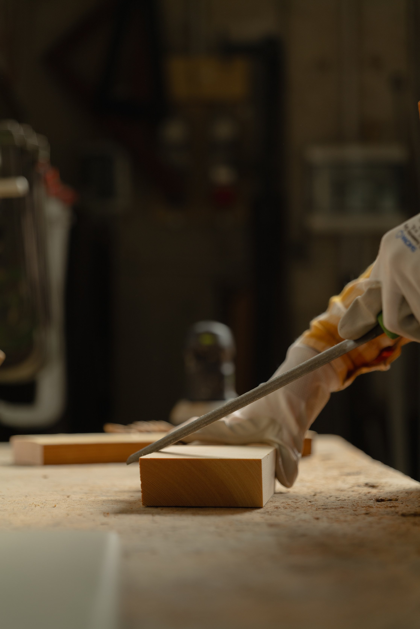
Prompt: Tell me the distance from the viewpoint to the cut end of wood block at pixel (208,475). Report lengths in centimeters.
Response: Approximately 73.1 centimetres.

Prompt: How far into the scene is the wooden block at pixel (78,448), counting from the camera? Report lengths in centimeters.
Response: Close to 102.4 centimetres.

Prompt: Depth estimate for the spot at (314,399), please. Report lengths in centimeters.
Response: Its depth is about 81.4 centimetres.

Prompt: Can you tell how far the white work glove at pixel (278,416) is from the camera? Report lengths in centimeters.
Response: 80.9 centimetres.

Prompt: The blurred tool at pixel (259,392) from the cut end of wood block at pixel (208,475), distance? Report lengths in centimeters.
Response: That's roughly 8.0 centimetres.

